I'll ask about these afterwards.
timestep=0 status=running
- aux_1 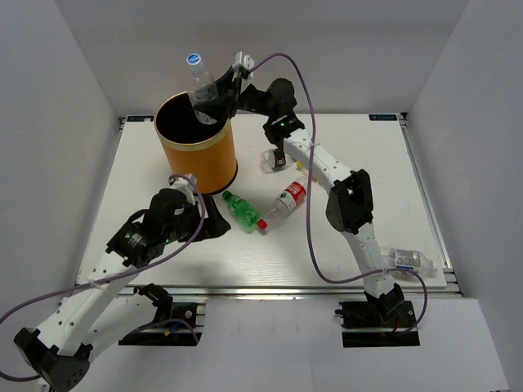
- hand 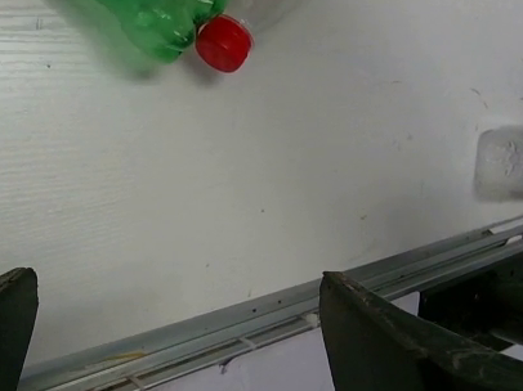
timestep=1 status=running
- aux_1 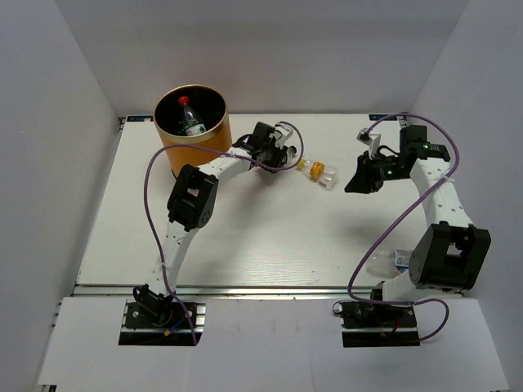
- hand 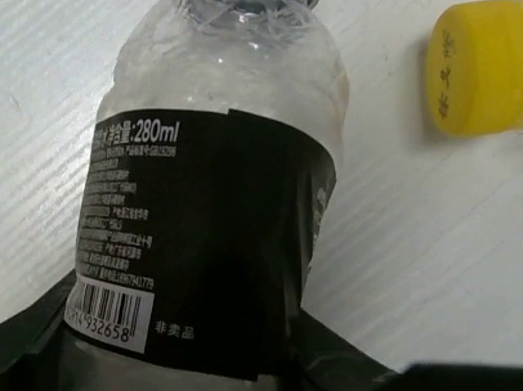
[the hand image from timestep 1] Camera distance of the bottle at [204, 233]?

3 in.

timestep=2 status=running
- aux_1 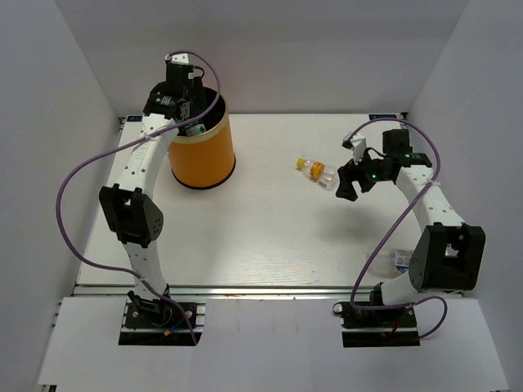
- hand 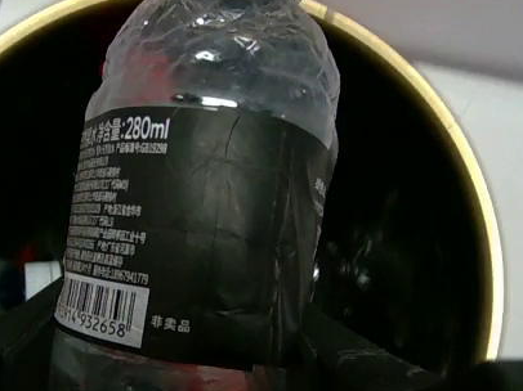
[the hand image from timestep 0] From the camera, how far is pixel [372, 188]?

Around 18 in.

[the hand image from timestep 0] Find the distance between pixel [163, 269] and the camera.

The camera is 13 in from pixel [163, 269].

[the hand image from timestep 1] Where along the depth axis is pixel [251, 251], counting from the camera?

3 in or so.

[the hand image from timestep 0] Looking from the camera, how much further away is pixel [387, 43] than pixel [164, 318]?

Approximately 4 in.

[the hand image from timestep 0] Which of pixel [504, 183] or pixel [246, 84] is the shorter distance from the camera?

The closer one is pixel [246, 84].

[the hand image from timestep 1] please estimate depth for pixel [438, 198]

It's 6 in away.

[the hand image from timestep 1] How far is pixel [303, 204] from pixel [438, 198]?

It's about 3 in.

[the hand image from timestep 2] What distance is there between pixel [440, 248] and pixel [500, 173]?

Roughly 13 in.

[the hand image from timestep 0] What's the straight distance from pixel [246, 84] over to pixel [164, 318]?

About 7 in, straight-line.

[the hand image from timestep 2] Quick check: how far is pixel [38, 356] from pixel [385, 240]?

Estimated: 6 in.

